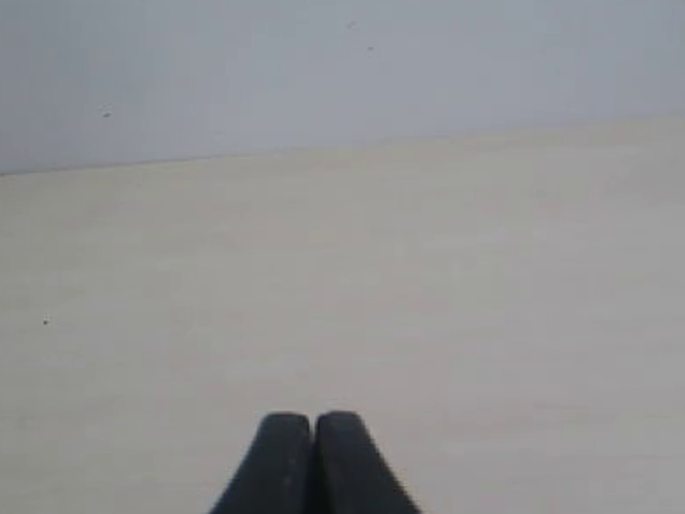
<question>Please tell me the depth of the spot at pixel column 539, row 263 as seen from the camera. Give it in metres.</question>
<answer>0.516 metres from the camera.</answer>
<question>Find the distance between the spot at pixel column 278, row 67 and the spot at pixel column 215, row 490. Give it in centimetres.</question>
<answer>Around 35.9 centimetres.</answer>
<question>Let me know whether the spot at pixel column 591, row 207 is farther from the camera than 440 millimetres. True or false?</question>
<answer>true</answer>
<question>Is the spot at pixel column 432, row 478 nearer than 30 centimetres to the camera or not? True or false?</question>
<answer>false</answer>
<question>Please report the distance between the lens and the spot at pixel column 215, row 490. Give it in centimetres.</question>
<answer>It's roughly 37.2 centimetres from the lens.</answer>
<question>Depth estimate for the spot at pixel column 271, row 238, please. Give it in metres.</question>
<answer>I'd estimate 0.559 metres.</answer>
